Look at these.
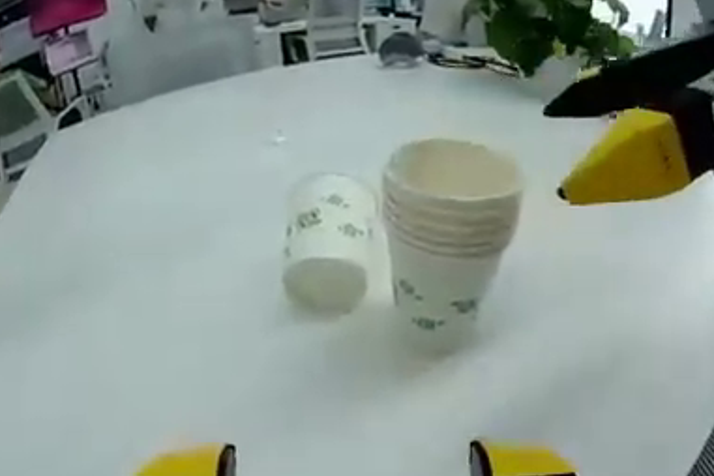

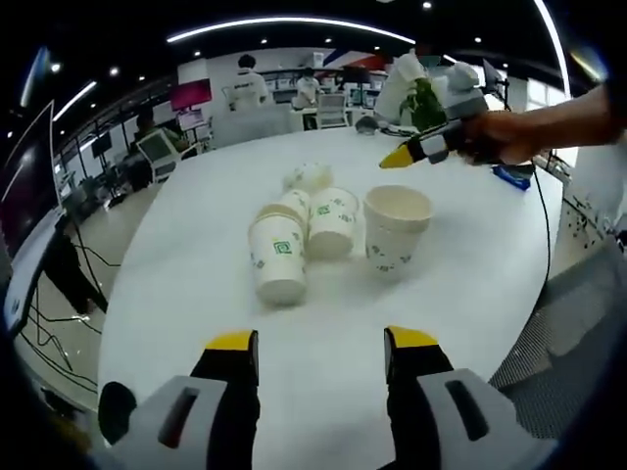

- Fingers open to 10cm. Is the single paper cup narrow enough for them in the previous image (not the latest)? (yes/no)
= Yes
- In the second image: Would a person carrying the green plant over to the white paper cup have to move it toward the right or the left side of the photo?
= left
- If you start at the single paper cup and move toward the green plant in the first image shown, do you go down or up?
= up
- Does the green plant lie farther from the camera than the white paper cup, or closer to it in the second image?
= farther
